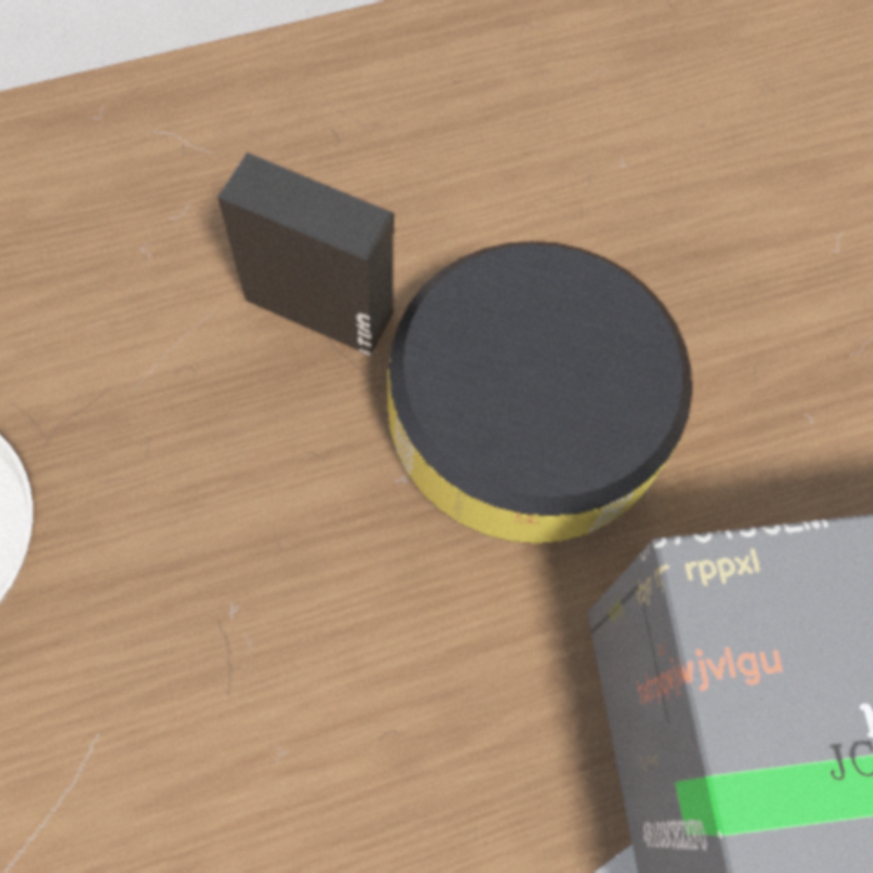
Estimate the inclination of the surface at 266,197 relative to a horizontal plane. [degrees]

0 deg

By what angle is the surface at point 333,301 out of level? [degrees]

90 deg

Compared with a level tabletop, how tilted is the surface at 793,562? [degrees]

0 deg

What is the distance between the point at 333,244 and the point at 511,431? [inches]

3 inches

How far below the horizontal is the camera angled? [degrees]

68 deg

